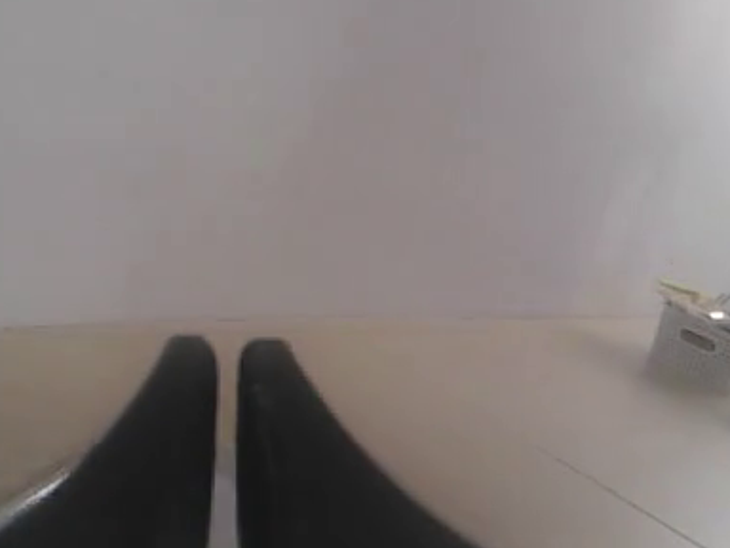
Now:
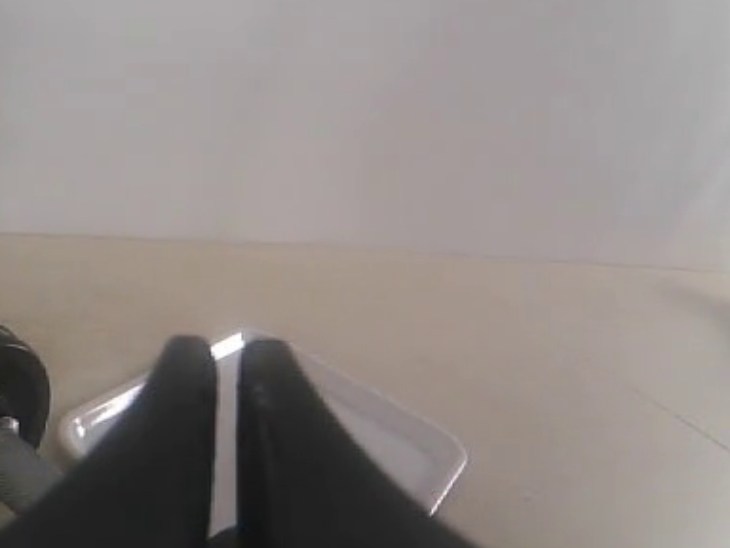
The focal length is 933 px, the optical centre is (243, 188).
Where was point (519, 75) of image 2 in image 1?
[417, 145]
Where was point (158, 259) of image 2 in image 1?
[69, 349]
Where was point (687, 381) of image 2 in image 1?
[592, 434]
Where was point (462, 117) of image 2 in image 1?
[365, 188]
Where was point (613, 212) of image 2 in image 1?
[516, 269]
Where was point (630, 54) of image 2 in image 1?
[519, 119]
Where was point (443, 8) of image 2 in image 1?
[339, 87]
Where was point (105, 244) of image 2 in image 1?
[14, 337]
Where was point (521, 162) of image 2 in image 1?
[425, 227]
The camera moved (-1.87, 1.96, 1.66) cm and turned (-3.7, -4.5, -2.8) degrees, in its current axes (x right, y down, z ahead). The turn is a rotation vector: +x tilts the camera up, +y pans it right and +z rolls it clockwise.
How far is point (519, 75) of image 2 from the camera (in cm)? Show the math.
Same point in image 1: (417, 145)
Lens distortion: small
With the camera's turn undone = (417, 145) rotated by (3.7, 4.5, 2.8) degrees = (499, 94)
Parallax in x = 499 - 519 = -20 px
Pixels from centre = 499 - 243 = 256 px
Depth = (focal length * move right - pixels from centre * move ahead) / parallax = (933 * (-1.87) - 256 * 1.66) / (-20) = (-1744.71 - 424.96) / (-20) = -2169.67 / (-20) = 108.5 cm
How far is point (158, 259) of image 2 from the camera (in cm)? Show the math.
Same point in image 1: (69, 349)
Lens distortion: small
With the camera's turn undone = (69, 349) rotated by (3.7, 4.5, 2.8) degrees = (139, 279)
Parallax in y = 279 - 259 = 20 px
Pixels from centre = 279 - 188 = 91 px
Depth = (focal length * move down - pixels from centre * move ahead) / parallax = (933 * 1.96 - 91 * 1.66) / 20 = (1828.68 - 151.06) / 20 = 1677.62 / 20 = 83.9 cm
